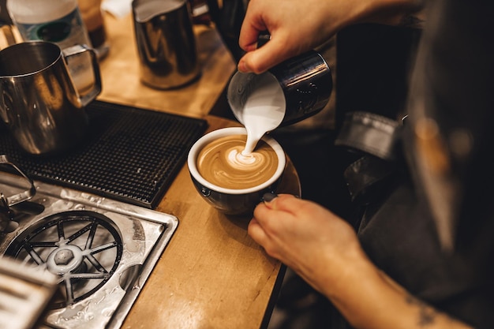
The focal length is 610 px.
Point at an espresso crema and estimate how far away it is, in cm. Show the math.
Pixel: (235, 163)
Edges: (197, 161), (277, 165)
Span in the image = √((277 - 197)² + (165 - 161)²) = 80 px
Actual span ≈ 8.2 cm
Depth = focal length × actual span / span in the image = 610 × 8.2 / 80 = 62.5 cm
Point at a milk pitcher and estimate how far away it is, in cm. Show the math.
Pixel: (282, 92)
Edges: (231, 108), (331, 76)
Span in the image = √((331 - 231)² + (108 - 76)²) = 105 px
Actual span ≈ 10.9 cm
Depth = focal length × actual span / span in the image = 610 × 10.9 / 105 = 63.3 cm
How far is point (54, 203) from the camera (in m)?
0.649
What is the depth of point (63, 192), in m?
0.660
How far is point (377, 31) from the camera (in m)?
0.893
